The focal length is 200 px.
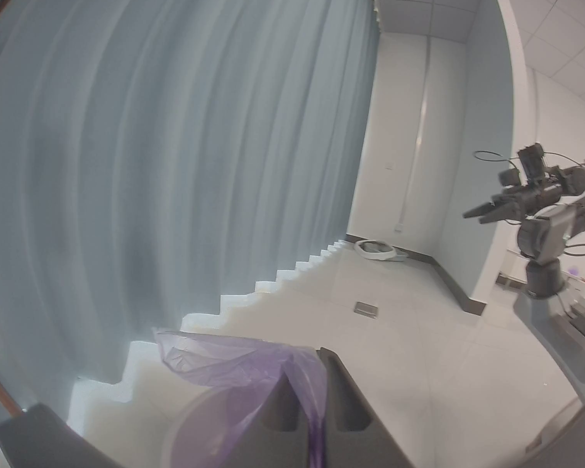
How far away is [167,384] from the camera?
0.38 metres

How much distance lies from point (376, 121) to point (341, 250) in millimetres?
1451

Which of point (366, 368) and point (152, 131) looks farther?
point (366, 368)

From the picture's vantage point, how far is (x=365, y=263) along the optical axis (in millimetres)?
1568

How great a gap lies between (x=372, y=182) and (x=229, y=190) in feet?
5.99

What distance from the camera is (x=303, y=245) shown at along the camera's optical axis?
4.109 feet

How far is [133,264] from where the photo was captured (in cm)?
39.6

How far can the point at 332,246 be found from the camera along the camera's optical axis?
1912mm

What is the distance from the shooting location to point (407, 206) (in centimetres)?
189.1

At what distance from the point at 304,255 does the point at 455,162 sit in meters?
1.83

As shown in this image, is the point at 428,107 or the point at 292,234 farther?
the point at 428,107

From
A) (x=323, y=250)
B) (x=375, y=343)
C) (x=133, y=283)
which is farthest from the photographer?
(x=323, y=250)

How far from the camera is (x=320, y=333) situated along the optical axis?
69.0cm

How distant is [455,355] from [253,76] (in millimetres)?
1228

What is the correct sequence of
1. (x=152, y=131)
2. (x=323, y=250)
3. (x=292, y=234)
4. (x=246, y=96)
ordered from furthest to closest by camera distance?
(x=323, y=250) > (x=292, y=234) > (x=246, y=96) > (x=152, y=131)

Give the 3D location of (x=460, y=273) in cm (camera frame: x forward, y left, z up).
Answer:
(110.3, -118.6, -26.4)

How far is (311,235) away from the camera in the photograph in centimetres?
130.1

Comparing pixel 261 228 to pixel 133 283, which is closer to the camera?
pixel 133 283

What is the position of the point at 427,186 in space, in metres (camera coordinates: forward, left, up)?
(1.778, -1.383, 0.520)

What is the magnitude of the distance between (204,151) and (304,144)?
57.6 centimetres

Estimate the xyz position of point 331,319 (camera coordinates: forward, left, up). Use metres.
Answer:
(0.784, -0.163, -0.359)

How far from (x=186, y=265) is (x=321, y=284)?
748 mm

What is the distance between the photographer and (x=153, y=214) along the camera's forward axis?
38.1 centimetres
